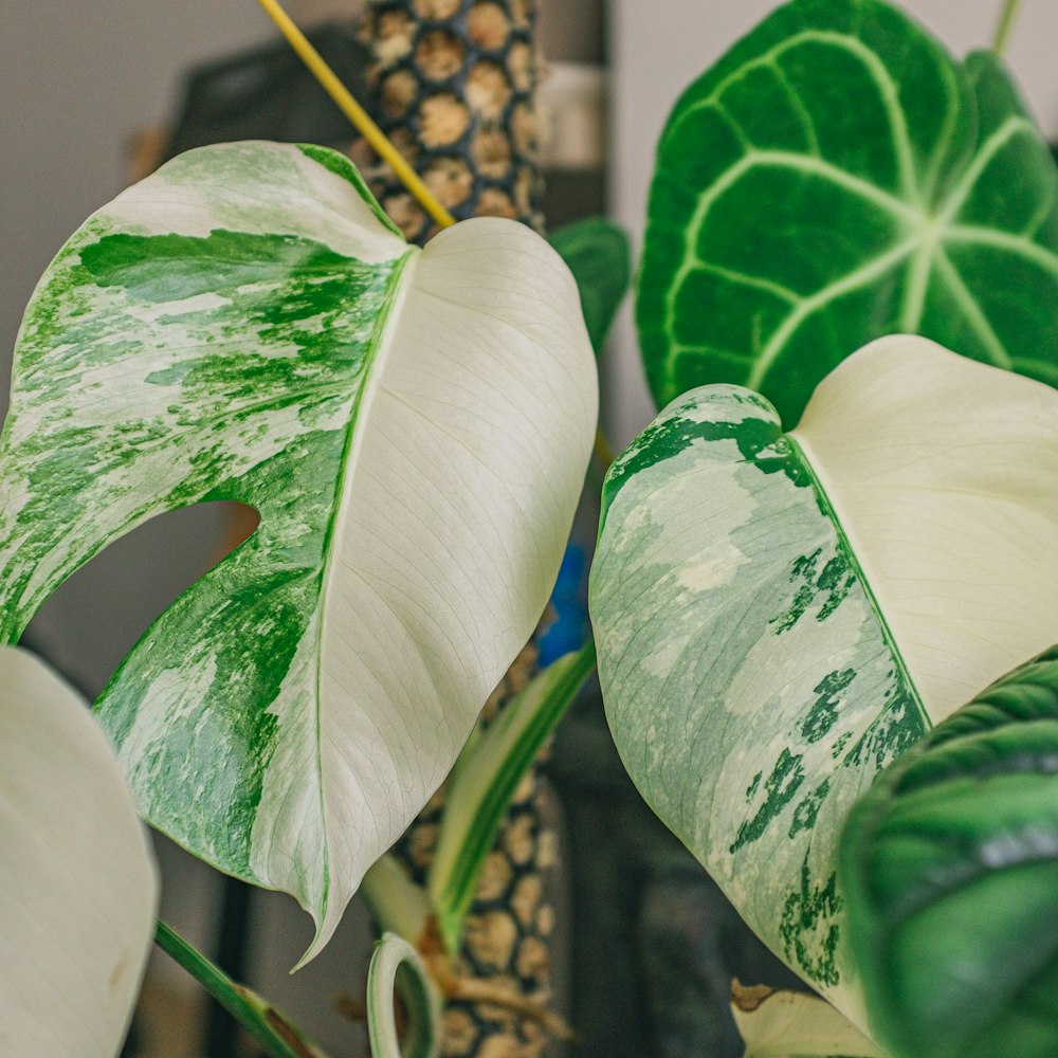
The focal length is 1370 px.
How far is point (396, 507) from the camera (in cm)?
30.8
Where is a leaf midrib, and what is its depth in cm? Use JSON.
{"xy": [345, 500], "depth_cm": 31.1}
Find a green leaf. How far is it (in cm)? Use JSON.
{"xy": [495, 785], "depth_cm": 40.7}
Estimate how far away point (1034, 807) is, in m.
0.238
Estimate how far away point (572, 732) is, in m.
0.519
